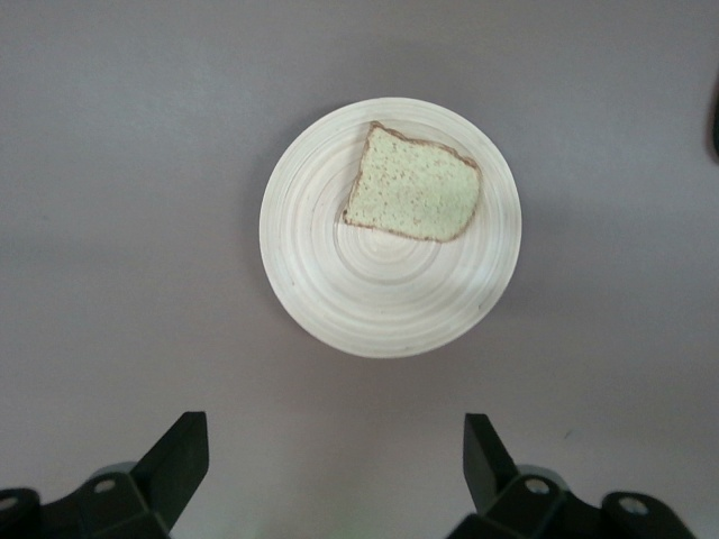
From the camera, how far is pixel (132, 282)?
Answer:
About 21.0 inches from the camera.
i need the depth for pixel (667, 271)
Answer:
22.8 inches.
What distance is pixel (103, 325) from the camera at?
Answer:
Pixel (103, 325) sits about 21.5 inches away.
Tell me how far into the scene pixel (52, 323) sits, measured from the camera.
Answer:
Roughly 21.3 inches from the viewpoint.
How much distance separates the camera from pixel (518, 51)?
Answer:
Somewhere near 19.6 inches.
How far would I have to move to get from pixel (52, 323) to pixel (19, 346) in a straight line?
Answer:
roughly 2.1 inches
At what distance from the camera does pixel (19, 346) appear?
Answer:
It's roughly 21.4 inches from the lens.
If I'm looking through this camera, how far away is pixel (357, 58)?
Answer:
It's roughly 19.3 inches from the lens.
